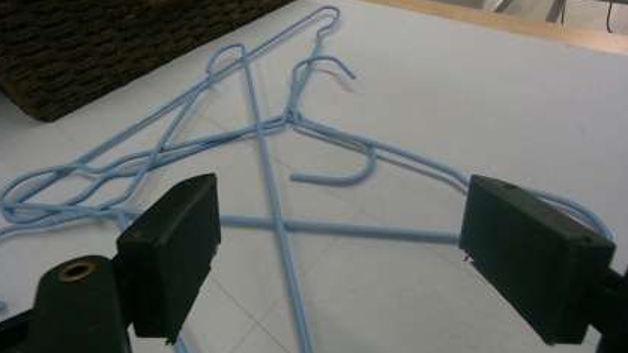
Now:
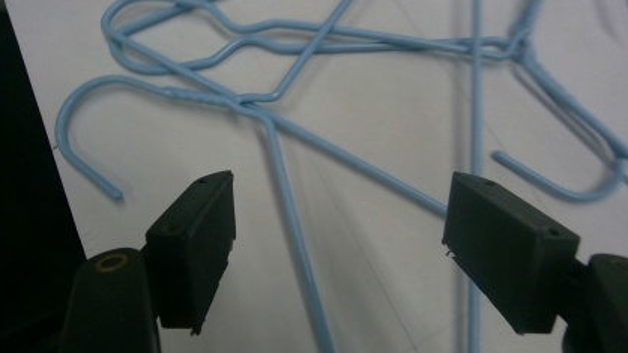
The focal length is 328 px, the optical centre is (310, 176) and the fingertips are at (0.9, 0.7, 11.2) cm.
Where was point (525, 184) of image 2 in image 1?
[317, 186]
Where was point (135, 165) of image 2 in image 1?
[20, 282]
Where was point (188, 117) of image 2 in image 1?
[64, 235]
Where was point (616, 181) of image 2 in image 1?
[373, 160]
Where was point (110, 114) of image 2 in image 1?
[0, 256]
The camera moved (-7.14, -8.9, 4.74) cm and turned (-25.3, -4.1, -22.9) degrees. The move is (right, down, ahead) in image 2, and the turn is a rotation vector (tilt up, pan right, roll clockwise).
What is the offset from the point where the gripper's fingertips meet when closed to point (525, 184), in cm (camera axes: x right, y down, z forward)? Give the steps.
Match in image 1: (317, 186)
Lens distortion: small
Corrected for the turn = (317, 186) rotated by (25.3, 4.1, 22.9) degrees = (368, 44)
Shift in x = 368 - 525 = -157 px
Pixels from centre = 368 - 310 = 58 px
Depth = (focal length * move right - pixels from centre * move ahead) / shift = (328 * (-7.14) - 58 * 4.74) / (-157) = (-2341.92 - 274.92) / (-157) = -2616.84 / (-157) = 16.7 cm
Right of the camera = (x - centre x) * depth / focal length = (525 - 310) * 16.7 / 328 = 10.9 cm
Down from the camera = (y - centre y) * depth / focal length = (184 - 176) * 16.7 / 328 = 0.4 cm
Offset = (right, down, depth) - fingertips = (10.9, 0.4, 16.7) - (0.9, 0.7, 11.2) = (10.0, -0.3, 5.5) cm
Between the fingers? no
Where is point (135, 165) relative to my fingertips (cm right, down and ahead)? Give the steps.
Match in image 1: (20, 282)
Lens distortion: small
Corrected for the turn = (20, 282) rotated by (25.3, 4.1, 22.9) degrees = (61, 22)
Shift in y = 22 - 165 = -143 px
Pixels from centre = 22 - 176 = -154 px
Depth = (focal length * move down - pixels from centre * move ahead) / shift = (328 * (-8.9) - (-154) * 4.74) / (-143) = (-2919.2 - (-729.96)) / (-143) = -2189.24 / (-143) = 15.3 cm
Right of the camera = (x - centre x) * depth / focal length = (135 - 310) * 15.3 / 328 = -8.2 cm
Down from the camera = (y - centre y) * depth / focal length = (165 - 176) * 15.3 / 328 = -0.5 cm
Offset = (right, down, depth) - fingertips = (-8.2, -0.5, 15.3) - (0.9, 0.7, 11.2) = (-9.1, -1.2, 4.1) cm
Between the fingers? no
